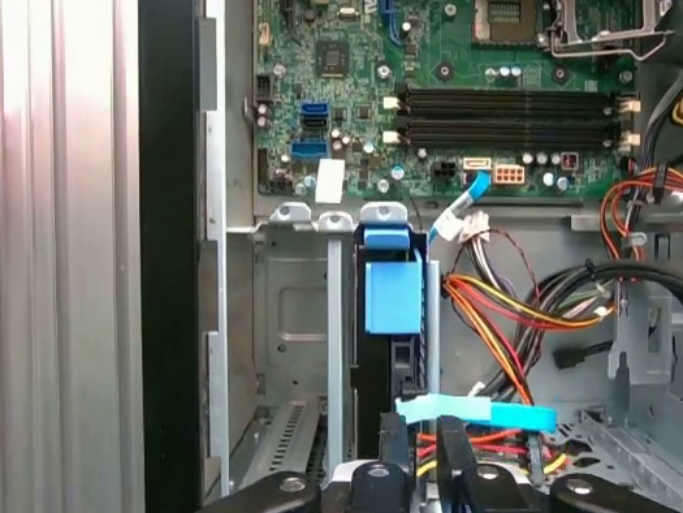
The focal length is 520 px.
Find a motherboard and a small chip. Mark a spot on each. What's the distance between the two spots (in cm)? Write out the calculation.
Motherboard: at (422, 59), depth ≈ 32.5 cm
Small chip: at (332, 55), depth ≈ 32.3 cm
Gap in the image plane ≈ 5.7 cm
Depth gap = 32.5 - 32.3 = 0.2 cm
Distance = √(gap in the image plane² + depth gap²) = √(5.7² + 0.2²) = 5.7 cm
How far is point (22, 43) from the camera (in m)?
0.33
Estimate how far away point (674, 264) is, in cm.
29.4
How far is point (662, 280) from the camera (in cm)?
26.4
